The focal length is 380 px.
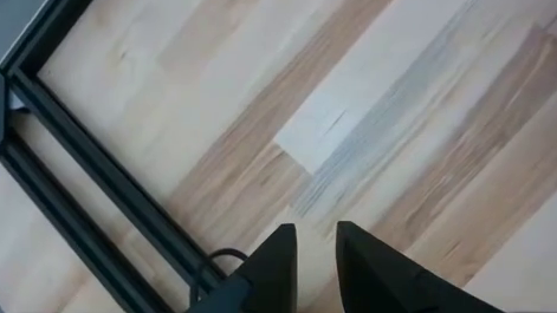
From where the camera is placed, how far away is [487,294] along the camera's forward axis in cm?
25.7

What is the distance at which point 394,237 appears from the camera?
0.910ft

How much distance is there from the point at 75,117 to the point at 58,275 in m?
0.147

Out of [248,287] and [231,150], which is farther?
[231,150]

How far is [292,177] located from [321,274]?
7.7cm

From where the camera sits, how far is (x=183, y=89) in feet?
1.100

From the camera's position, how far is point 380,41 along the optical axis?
0.298 metres

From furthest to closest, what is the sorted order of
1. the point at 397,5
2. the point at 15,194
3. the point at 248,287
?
the point at 15,194 > the point at 397,5 > the point at 248,287

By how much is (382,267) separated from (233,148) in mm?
251

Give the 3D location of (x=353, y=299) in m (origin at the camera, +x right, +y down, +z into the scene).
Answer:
(0.017, 0.033, 0.087)

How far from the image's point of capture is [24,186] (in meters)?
0.339

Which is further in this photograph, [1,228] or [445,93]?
[1,228]

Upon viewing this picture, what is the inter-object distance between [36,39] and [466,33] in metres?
0.371

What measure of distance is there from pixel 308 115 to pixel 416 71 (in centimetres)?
8.8

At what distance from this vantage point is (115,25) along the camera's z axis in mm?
360

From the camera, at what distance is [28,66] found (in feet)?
1.194

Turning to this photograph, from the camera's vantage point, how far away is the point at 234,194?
1.024 ft

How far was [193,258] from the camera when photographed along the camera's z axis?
0.970 feet

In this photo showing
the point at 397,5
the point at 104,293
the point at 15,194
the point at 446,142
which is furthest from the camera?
the point at 15,194

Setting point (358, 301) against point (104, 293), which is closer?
point (358, 301)

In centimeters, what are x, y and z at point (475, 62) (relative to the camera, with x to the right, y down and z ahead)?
(14.3, -6.8, 27.9)

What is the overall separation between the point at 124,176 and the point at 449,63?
0.273 meters

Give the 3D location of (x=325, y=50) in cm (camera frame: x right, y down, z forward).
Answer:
(3.8, -8.4, 30.8)
